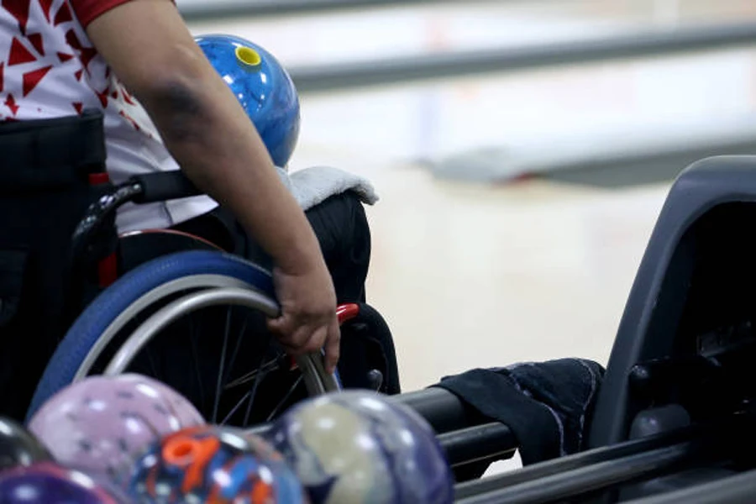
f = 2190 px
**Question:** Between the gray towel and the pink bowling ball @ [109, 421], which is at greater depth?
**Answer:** Probably the gray towel.

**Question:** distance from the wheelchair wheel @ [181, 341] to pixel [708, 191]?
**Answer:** Around 0.85 m, point to point.

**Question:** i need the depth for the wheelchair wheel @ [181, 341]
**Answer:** It's 3.35 m away.

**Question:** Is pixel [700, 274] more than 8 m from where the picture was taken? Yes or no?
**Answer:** No

